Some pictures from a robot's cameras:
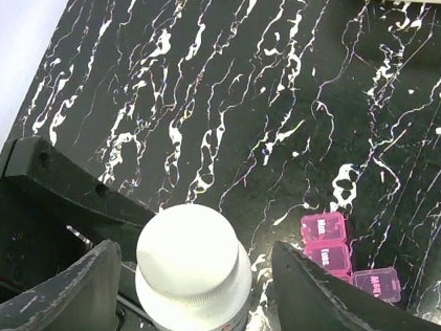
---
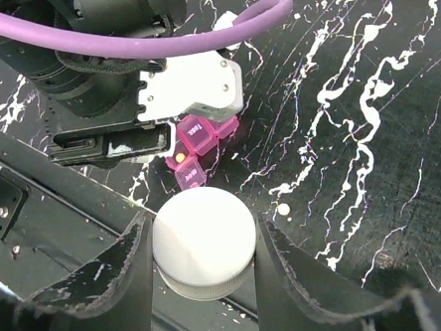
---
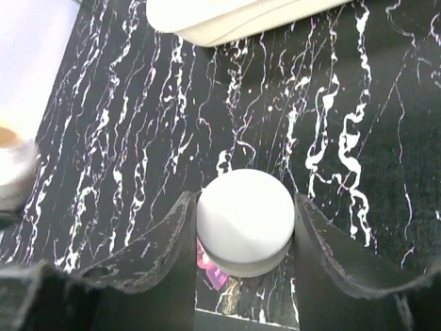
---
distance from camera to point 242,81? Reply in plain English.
Point 242,81 has a depth from the camera of 52.3 cm.
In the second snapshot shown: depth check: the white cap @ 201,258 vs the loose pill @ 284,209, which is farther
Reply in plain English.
Of the white cap @ 201,258 and the loose pill @ 284,209, the camera is farther from the loose pill.
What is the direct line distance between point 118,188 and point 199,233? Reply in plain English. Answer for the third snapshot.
The vector from point 118,188 to point 199,233 has a length of 50.1 cm.
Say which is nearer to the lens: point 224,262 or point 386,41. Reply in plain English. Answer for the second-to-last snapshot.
Comparing how far point 224,262 and point 386,41 are from the camera, the nearer is point 224,262.
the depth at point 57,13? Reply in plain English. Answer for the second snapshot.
The depth of point 57,13 is 19.6 cm.
